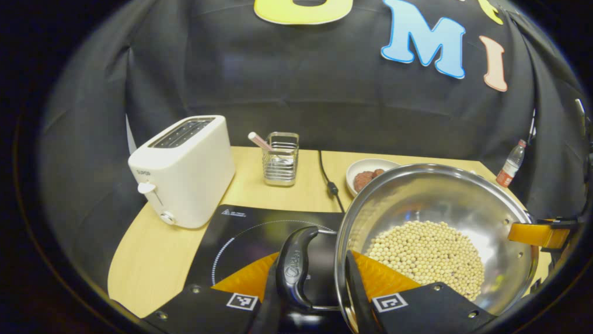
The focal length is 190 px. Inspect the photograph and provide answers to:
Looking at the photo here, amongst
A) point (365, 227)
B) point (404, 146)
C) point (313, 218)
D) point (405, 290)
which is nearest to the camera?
point (405, 290)

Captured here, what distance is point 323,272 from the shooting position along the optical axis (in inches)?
7.44

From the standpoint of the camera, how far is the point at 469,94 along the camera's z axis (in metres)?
0.432

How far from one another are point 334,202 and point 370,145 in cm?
33.6

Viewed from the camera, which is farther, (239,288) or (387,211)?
(387,211)

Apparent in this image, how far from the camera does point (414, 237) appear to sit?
7.42 inches

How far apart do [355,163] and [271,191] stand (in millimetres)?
248

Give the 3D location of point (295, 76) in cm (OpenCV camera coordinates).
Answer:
(-1.1, -30.6, 50.1)

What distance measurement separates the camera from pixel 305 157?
23.61 inches

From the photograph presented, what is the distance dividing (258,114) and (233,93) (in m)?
0.120

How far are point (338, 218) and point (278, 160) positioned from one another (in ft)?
0.722

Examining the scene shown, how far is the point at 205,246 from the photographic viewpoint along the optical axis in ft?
0.819

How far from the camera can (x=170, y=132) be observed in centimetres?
34.9

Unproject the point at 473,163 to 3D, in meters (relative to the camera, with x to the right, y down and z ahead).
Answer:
(0.762, -0.011, 0.540)

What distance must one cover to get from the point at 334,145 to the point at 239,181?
35.7 cm

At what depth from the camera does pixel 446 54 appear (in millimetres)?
369

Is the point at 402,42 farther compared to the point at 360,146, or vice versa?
the point at 360,146

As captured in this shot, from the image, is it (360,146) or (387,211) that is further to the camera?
(360,146)

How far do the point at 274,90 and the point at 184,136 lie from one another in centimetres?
32.2

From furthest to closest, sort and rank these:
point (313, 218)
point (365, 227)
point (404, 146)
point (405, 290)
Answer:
point (404, 146) → point (313, 218) → point (365, 227) → point (405, 290)

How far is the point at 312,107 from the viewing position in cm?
56.4

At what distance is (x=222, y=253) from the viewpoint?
0.795 feet

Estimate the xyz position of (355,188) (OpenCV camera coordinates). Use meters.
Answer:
(0.145, 0.062, 0.439)
